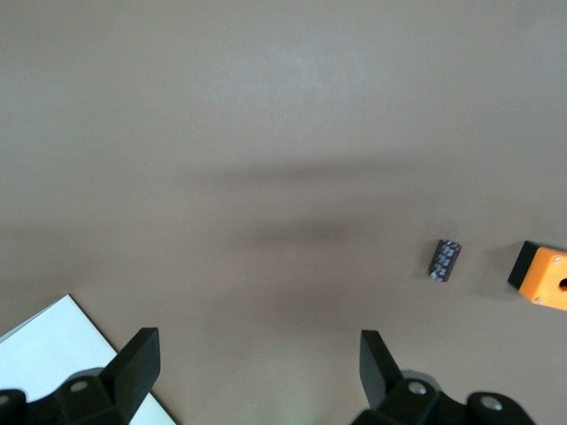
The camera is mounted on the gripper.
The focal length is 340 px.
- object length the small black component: 2.6in
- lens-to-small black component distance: 20.7in
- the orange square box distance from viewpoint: 19.3in
